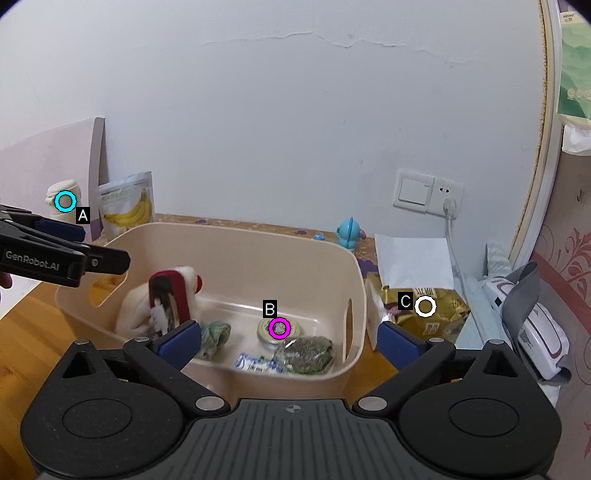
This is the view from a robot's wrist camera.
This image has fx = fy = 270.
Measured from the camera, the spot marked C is 32.1 centimetres away.
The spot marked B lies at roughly 33.6 centimetres from the camera.
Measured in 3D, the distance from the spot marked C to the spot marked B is 18.8 centimetres.
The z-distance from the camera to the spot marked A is 33.2 centimetres.
